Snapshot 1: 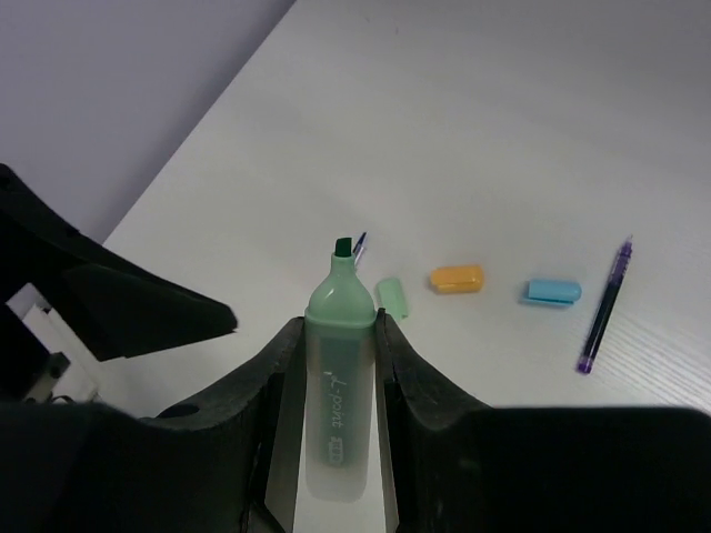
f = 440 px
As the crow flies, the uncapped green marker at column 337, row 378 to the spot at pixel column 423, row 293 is 27.1 centimeters.
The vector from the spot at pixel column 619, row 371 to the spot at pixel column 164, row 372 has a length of 43.6 centimeters.
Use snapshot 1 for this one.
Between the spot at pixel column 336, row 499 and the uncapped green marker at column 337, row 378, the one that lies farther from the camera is the spot at pixel column 336, row 499.
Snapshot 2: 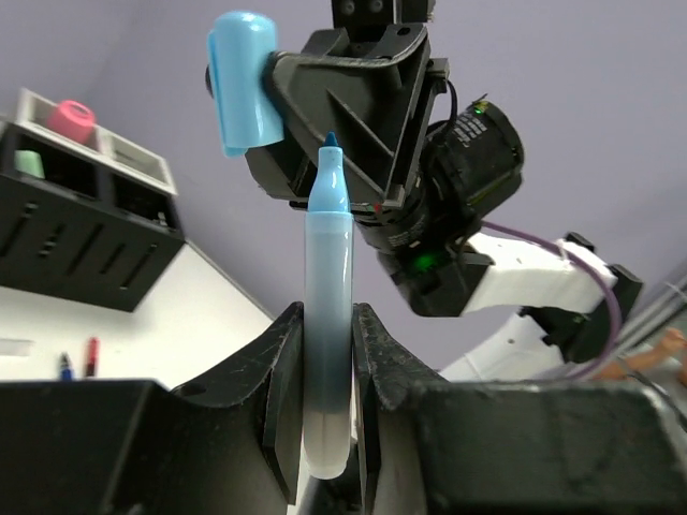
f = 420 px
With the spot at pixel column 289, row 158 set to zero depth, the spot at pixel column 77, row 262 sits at 26.5 centimeters.
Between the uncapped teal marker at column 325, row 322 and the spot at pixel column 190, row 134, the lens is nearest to the uncapped teal marker at column 325, row 322.
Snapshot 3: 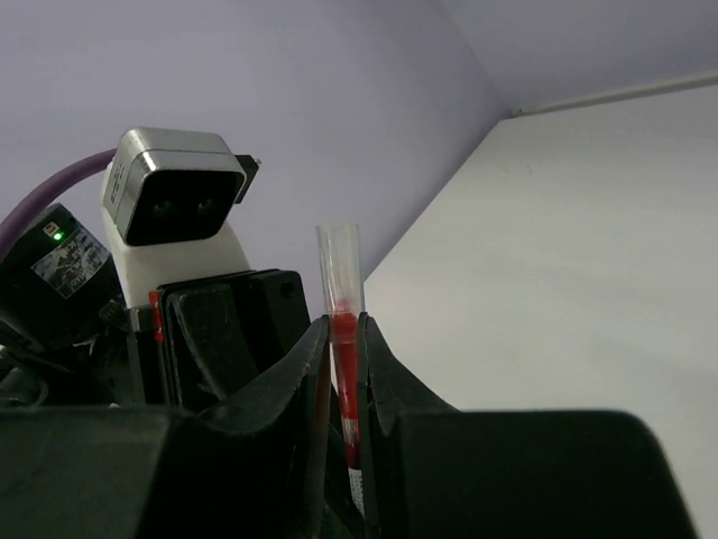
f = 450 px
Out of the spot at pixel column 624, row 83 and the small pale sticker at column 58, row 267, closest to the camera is the small pale sticker at column 58, row 267.
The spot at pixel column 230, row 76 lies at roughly 62.9 centimeters from the camera.
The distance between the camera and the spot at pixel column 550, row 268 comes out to 45.0 centimeters.
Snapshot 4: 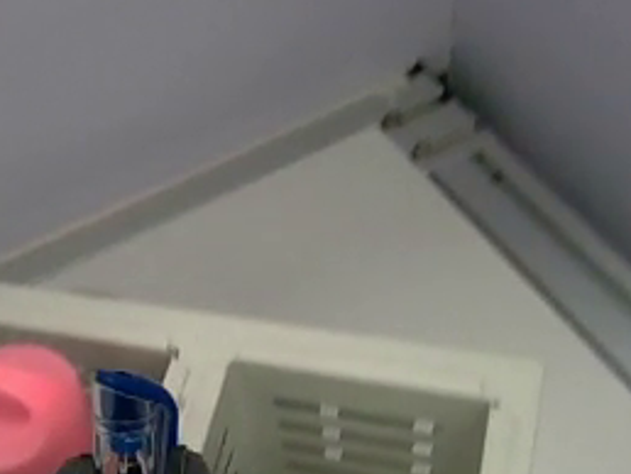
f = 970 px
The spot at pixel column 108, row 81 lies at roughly 48.0 centimeters from the camera.
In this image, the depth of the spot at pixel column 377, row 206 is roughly 50.3 centimeters.
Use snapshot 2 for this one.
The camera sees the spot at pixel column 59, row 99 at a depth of 75.8 centimeters.
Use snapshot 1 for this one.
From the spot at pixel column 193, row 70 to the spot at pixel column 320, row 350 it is 56.5 centimeters.
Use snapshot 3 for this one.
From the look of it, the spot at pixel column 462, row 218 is 62.2 centimeters from the camera.
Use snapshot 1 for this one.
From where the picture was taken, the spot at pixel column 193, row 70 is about 58.0 centimeters away.
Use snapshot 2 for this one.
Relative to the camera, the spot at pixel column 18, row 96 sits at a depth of 68.6 centimeters.
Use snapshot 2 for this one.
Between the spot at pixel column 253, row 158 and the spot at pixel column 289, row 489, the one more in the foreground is the spot at pixel column 289, row 489.
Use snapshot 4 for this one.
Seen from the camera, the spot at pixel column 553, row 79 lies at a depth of 49.9 centimeters.
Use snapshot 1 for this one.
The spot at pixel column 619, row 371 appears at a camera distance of 33.4 centimeters.
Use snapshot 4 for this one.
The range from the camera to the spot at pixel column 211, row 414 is 26.4 centimeters.
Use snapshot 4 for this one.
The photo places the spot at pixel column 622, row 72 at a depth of 45.3 centimeters.
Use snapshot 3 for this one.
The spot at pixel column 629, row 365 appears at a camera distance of 33.5 centimeters.
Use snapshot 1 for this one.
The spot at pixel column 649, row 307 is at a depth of 34.1 centimeters.
